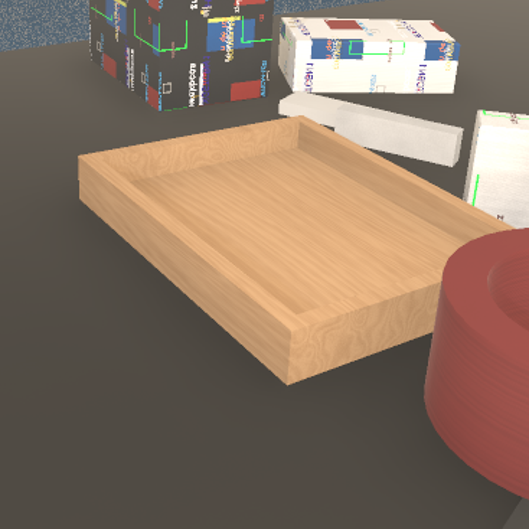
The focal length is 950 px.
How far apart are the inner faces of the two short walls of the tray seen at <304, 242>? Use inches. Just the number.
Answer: 7
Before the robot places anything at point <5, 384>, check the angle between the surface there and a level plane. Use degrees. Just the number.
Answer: 0
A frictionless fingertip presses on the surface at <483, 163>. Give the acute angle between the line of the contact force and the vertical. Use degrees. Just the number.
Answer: 90
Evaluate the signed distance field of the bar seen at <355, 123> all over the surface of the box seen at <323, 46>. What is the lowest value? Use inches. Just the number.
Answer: 3
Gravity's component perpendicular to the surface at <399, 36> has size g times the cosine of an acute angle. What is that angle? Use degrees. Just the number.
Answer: 1
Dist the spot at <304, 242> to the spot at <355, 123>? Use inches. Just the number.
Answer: 6
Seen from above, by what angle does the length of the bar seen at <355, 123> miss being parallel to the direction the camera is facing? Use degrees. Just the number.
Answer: 65
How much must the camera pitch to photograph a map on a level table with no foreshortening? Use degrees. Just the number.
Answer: 61
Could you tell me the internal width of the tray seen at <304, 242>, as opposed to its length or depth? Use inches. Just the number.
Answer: 5
